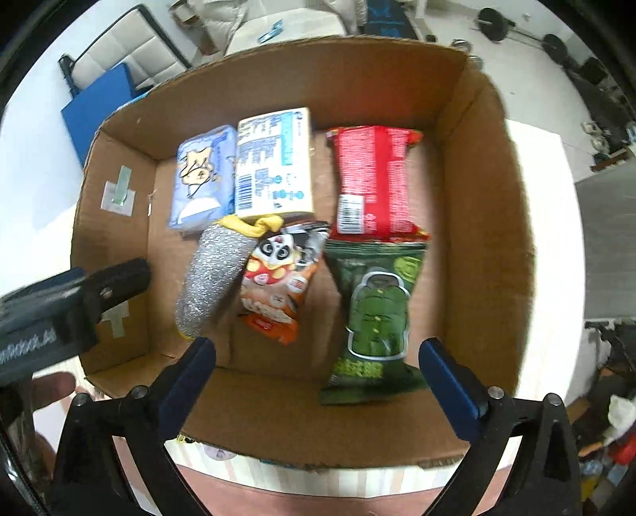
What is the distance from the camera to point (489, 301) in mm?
126

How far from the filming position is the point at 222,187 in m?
0.186

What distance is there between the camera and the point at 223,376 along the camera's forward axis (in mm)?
209

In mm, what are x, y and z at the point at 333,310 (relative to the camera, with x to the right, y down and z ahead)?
(17, 35, 207)

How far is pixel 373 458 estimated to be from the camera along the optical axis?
0.102 m

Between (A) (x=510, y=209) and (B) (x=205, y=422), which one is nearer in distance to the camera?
(A) (x=510, y=209)

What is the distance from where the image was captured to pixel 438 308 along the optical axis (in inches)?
7.55

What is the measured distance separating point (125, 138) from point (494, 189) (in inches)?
12.86

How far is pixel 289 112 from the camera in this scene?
16.7 centimetres

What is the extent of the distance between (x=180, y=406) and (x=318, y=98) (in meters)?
0.213

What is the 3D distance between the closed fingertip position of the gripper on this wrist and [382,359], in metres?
0.054

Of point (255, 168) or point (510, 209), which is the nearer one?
point (510, 209)

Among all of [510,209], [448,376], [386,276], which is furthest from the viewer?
[386,276]

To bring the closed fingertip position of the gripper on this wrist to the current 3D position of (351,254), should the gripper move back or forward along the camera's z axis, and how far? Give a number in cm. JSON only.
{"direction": "forward", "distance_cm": 4.8}

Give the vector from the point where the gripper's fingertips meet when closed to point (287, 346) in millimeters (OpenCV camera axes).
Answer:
(-25, 34, 86)

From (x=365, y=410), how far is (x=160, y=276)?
0.241 metres

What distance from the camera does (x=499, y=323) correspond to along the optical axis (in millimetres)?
112

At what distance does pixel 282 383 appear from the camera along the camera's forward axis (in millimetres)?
205

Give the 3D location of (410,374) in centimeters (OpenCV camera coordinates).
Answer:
(6.8, 7.5, 15.1)

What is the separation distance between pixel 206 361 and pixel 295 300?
86mm

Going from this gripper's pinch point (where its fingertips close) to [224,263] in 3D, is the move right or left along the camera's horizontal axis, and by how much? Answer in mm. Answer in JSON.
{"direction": "left", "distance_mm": 68}

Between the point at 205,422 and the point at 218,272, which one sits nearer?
the point at 205,422

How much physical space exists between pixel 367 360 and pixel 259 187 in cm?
14.5

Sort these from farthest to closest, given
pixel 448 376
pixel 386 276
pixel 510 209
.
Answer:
pixel 386 276 → pixel 510 209 → pixel 448 376

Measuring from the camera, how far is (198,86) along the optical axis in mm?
132

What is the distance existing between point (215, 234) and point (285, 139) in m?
0.090

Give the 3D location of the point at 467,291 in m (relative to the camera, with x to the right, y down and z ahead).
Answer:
(0.115, 0.017, 0.156)
